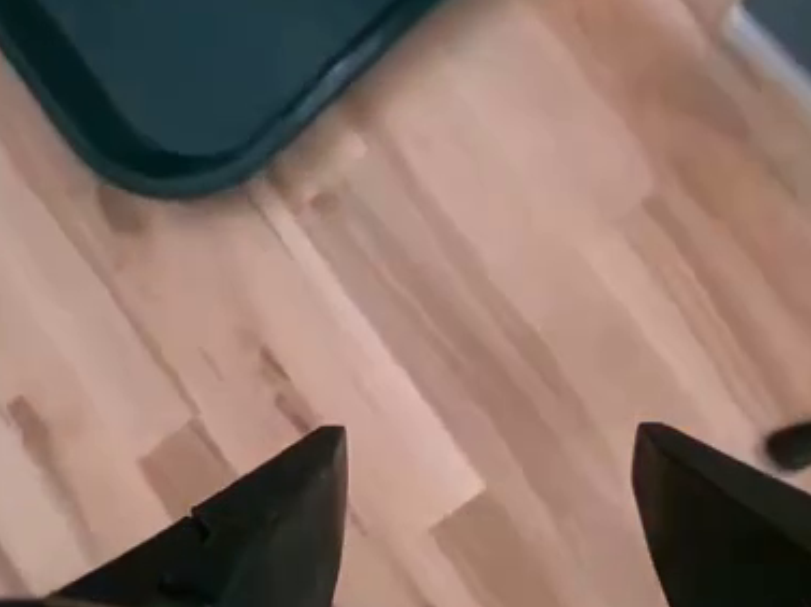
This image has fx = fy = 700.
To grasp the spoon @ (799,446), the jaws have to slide right.
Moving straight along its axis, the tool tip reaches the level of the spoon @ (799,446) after 14.3cm.
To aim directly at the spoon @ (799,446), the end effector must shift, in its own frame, down.
